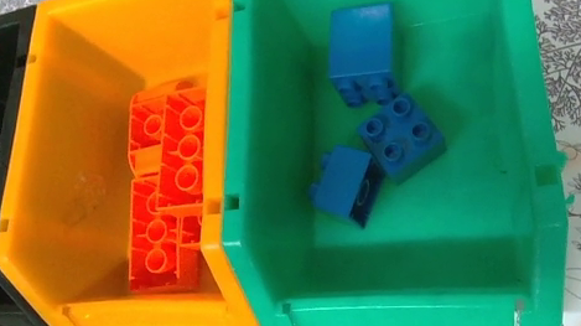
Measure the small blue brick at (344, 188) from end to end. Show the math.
Actual span ~ 3.2 cm
Edges: (334, 214), (360, 150)
Apparent span = sqrt((360 - 334)**2 + (214 - 150)**2) = 69 px
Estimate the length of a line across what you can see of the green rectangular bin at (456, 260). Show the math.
Actual span ~ 11.9 cm
Edges: (229, 122), (549, 122)
Apparent span = 549 - 229 = 320 px
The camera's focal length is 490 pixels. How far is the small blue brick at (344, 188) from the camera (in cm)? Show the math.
Distance = focal length * actual span / apparent span = 490 * 3.2 / 69 = 22.7 cm
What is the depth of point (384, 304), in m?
0.192
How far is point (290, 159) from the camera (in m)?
0.230
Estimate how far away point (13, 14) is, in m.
0.264
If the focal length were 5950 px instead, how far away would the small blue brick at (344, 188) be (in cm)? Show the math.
Distance = focal length * actual span / apparent span = 5950 * 3.2 / 69 = 275.9 cm
